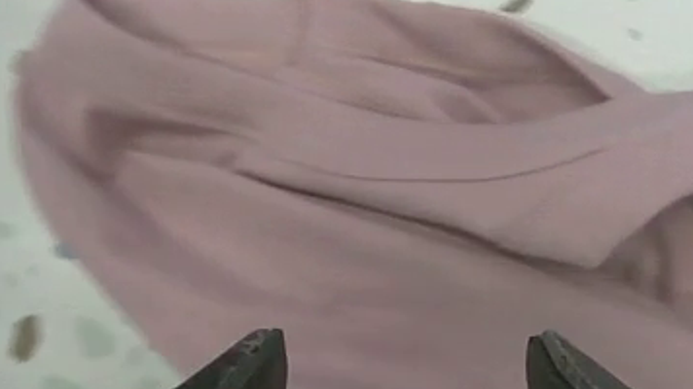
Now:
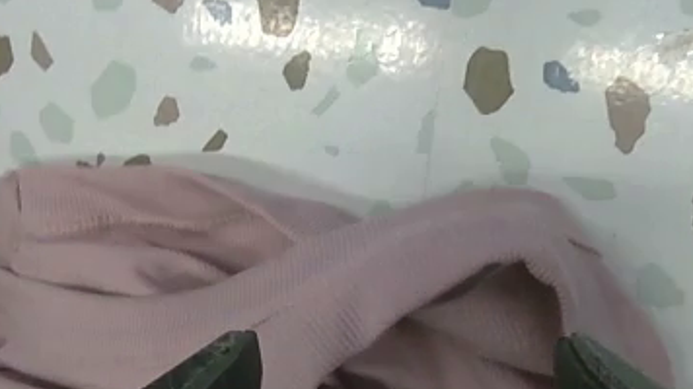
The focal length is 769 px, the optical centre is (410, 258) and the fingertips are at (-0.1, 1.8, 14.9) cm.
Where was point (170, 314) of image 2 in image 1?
[461, 142]
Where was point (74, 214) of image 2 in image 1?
[365, 41]
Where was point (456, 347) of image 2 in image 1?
out of view
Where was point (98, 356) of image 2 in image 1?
[369, 170]
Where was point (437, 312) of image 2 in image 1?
out of view
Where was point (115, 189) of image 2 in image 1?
[413, 25]
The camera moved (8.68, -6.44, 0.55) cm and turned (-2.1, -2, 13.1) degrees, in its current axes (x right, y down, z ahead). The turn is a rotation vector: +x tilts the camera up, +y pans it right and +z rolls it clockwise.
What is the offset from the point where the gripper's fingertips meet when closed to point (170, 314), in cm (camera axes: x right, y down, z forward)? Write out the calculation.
Same point in image 1: (461, 142)
Lens distortion: small
Without the rotation = (461, 142) rotated by (2.1, 2, -13.1) degrees = (457, 101)
Shift in x = 457 − 170 = 287 px
Pixels from centre = 457 − 410 = 47 px
Depth = (focal length × move right − pixels from centre × move ahead) / shift = (769 × 8.68 − 47 × 0.55) / 287 = (6674.92 − 25.85) / 287 = 6649.07 / 287 = 23.2 cm
Right of the camera = (x − centre x) × depth / focal length = (170 − 410) × 23.2 / 769 = -7.2 cm
Down from the camera = (y − centre y) × depth / focal length = (314 − 258) × 23.2 / 769 = 1.7 cm
Offset = (right, down, depth) − fingertips = (-7.2, 1.7, 23.2) − (-0.1, 1.8, 14.9) = (-7.1, -0.1, 8.3) cm
Is that point where the fingertips would close? no
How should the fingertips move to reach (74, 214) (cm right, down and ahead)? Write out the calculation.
Same point in image 1: (365, 41)
Lens distortion: small
Without the rotation = (365, 41) rotated by (2.1, 2, -13.1) degrees = (340, 24)
Shift in x = 340 − 74 = 266 px
Pixels from centre = 340 − 410 = -70 px
Depth = (focal length × move right − pixels from centre × move ahead) / shift = (769 × 8.68 − (-70) × 0.55) / 266 = (6674.92 − (-38.5)) / 266 = 6713.42 / 266 = 25.2 cm
Right of the camera = (x − centre x) × depth / focal length = (74 − 410) × 25.2 / 769 = -11.0 cm
Down from the camera = (y − centre y) × depth / focal length = (214 − 258) × 25.2 / 769 = -1.4 cm
Offset = (right, down, depth) − fingertips = (-11.0, -1.4, 25.2) − (-0.1, 1.8, 14.9) = (-10.9, -3.2, 10.3) cm
Is that point where the fingertips would close? no
